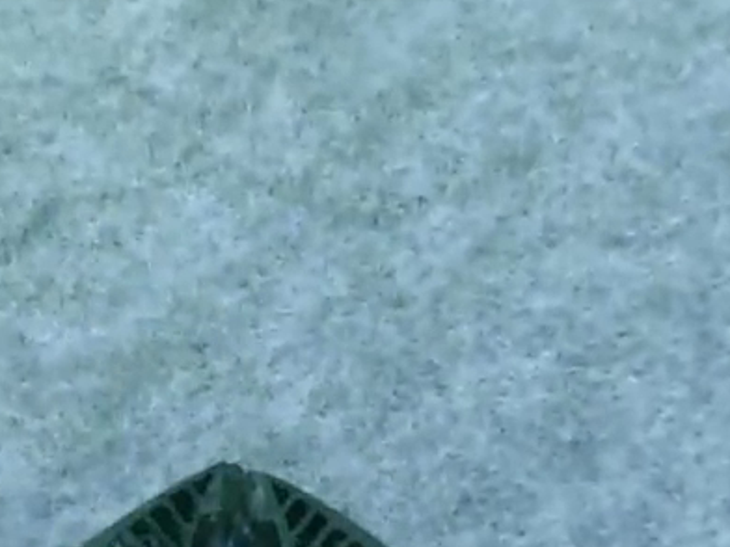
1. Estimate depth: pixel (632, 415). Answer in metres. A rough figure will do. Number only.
0.14
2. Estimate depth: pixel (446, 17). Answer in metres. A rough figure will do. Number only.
0.17
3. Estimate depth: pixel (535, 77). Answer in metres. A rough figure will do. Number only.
0.17
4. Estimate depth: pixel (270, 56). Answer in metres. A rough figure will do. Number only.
0.17
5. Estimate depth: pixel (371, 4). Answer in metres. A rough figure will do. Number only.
0.17
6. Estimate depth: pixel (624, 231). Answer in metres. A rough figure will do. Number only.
0.15
